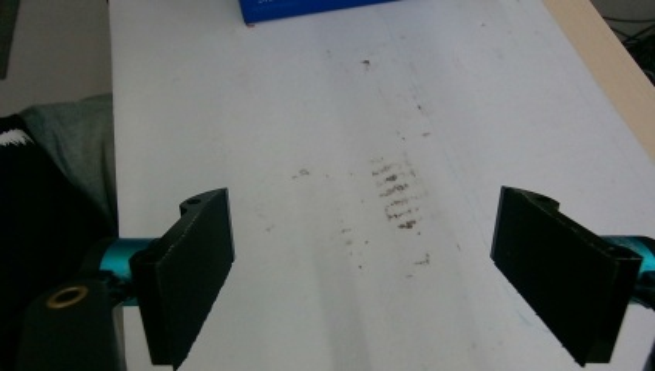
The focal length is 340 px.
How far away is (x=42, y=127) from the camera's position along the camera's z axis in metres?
0.410

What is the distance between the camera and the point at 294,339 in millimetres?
257

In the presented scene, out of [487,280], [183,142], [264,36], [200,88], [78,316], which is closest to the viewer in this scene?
[78,316]

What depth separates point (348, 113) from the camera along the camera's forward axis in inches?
13.18

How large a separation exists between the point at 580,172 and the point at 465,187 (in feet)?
0.394

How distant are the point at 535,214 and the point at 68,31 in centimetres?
162.5

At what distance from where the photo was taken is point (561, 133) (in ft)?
1.119

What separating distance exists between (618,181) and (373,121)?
0.246m

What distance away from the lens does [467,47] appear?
1.231 feet

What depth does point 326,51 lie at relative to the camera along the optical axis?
0.362 meters

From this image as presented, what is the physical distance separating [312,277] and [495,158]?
0.685ft

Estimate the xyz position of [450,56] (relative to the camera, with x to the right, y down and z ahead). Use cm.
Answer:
(13.6, -14.2, 36.9)

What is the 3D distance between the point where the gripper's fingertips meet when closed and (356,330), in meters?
0.184

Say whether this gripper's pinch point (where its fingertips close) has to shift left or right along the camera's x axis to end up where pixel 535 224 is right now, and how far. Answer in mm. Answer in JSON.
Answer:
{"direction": "right", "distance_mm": 43}

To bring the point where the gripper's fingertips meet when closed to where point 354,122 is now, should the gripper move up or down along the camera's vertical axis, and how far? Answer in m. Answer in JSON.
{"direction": "up", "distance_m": 0.068}

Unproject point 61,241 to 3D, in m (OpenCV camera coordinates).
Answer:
(-0.286, 0.061, 0.358)

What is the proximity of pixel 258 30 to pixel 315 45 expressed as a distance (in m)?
0.066

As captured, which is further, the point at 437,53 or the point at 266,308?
the point at 437,53

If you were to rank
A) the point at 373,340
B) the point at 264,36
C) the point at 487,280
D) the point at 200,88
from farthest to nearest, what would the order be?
the point at 264,36
the point at 200,88
the point at 487,280
the point at 373,340

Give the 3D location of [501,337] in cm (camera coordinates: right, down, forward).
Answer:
(13.9, 12.2, 26.6)

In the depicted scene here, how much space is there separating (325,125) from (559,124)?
0.244m

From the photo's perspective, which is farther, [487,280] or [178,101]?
[178,101]

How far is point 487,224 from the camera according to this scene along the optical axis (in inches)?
11.81

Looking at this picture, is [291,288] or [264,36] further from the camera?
[264,36]

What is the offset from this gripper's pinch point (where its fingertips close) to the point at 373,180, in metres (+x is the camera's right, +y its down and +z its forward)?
(0.034, -0.011, 0.198)

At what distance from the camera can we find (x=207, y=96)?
1.096 ft

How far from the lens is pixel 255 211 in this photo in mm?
293
